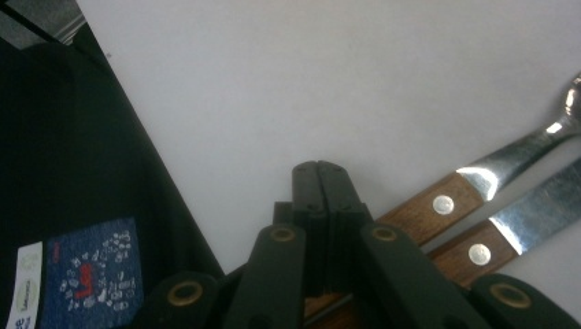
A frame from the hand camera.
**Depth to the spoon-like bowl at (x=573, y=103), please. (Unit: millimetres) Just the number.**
102

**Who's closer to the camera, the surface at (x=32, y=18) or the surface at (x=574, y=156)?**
surface at (x=574, y=156)

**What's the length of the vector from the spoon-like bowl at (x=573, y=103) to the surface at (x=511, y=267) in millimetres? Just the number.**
61

